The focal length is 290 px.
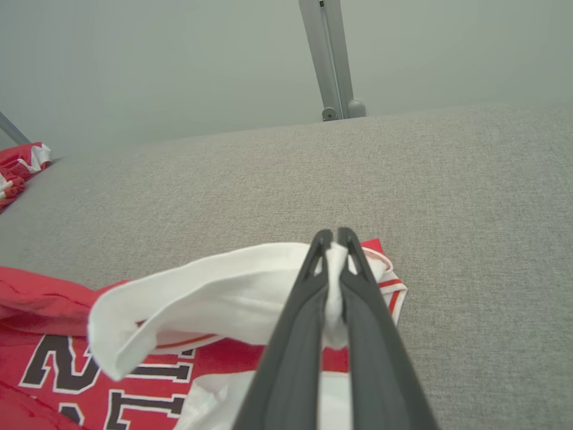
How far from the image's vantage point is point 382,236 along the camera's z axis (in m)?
0.226

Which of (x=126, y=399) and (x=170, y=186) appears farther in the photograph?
(x=170, y=186)

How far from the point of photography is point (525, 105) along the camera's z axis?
30.4 cm

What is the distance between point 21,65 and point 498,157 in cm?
107.5

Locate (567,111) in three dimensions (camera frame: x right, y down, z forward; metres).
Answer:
(0.305, -0.114, 0.278)

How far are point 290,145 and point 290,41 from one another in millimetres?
357

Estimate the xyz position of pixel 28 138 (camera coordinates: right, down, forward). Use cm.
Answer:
(-80.6, -24.1, 99.5)

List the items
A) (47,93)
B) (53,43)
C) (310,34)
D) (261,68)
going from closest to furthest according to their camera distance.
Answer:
(310,34)
(261,68)
(53,43)
(47,93)

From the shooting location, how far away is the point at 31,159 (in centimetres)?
55.4

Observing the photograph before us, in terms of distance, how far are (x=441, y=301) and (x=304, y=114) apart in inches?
24.11

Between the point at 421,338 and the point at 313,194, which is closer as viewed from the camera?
the point at 421,338

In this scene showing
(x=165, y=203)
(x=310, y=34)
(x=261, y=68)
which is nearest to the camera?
(x=165, y=203)

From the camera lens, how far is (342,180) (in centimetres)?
28.6

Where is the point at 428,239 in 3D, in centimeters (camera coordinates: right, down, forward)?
(10.8, 1.9, 21.3)

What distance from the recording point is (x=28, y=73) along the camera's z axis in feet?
2.657

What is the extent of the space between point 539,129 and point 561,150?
0.132 ft

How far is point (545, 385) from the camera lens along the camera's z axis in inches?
5.39

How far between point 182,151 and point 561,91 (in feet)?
2.386

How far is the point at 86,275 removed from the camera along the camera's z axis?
11.88 inches

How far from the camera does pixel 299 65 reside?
63.2 centimetres

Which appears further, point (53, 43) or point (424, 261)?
point (53, 43)

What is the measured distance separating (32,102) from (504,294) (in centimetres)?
116.5

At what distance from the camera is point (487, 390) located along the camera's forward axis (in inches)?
5.70
